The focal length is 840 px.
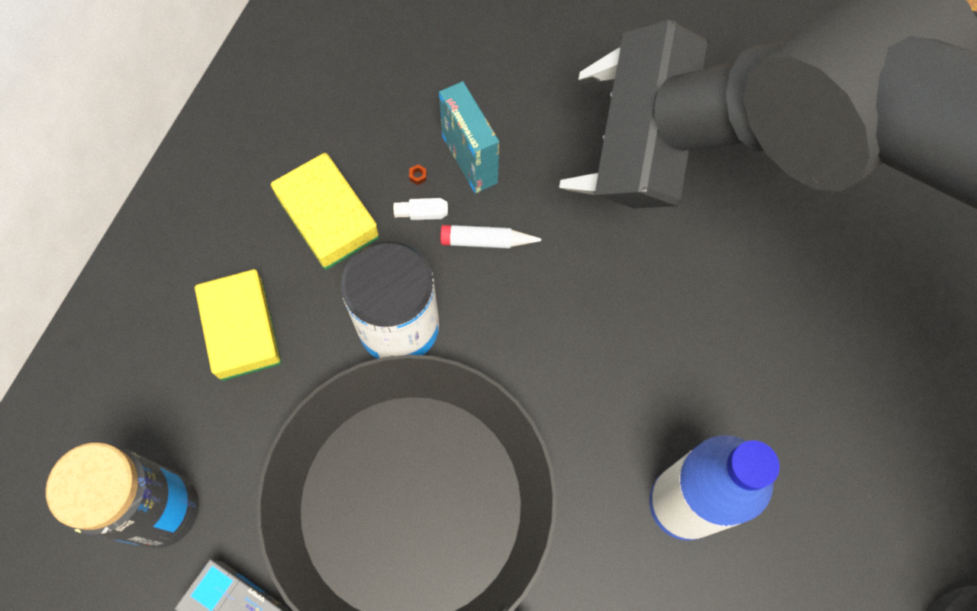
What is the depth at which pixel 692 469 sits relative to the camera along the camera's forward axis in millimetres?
584

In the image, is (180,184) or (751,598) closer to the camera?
(751,598)

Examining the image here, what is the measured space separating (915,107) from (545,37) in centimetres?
51.9

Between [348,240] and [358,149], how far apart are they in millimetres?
117

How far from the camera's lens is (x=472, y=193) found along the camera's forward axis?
0.817 m

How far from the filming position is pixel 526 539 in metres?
0.686

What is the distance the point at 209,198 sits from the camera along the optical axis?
31.96 inches

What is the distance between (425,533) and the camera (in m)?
0.700

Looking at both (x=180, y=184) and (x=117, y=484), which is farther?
(x=180, y=184)

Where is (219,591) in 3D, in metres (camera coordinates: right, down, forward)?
(-0.210, 0.223, 0.651)

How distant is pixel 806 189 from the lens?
82.3 cm

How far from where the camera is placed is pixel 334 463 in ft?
2.361

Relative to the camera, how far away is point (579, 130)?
844mm

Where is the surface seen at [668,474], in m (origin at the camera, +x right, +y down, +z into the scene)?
(0.141, 0.133, 0.658)

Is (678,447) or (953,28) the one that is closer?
(953,28)

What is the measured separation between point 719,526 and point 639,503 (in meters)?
0.121

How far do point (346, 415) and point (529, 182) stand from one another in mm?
287

